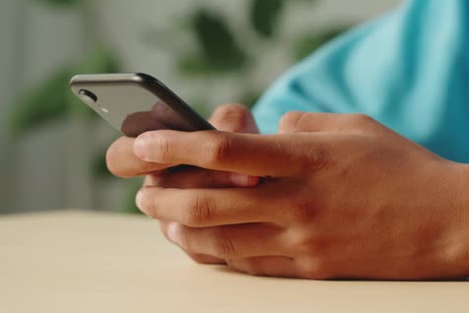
Can you tell how far the point at (202,212) is from the camera, in cm? Leave out the unit.

58.7

Can you tell how far the point at (311,222) is from the camera, in cm? Leave out the unit.

58.4

Can you tell how far the point at (384,167) is from the camera, in cm? Leave out the unit.

58.7

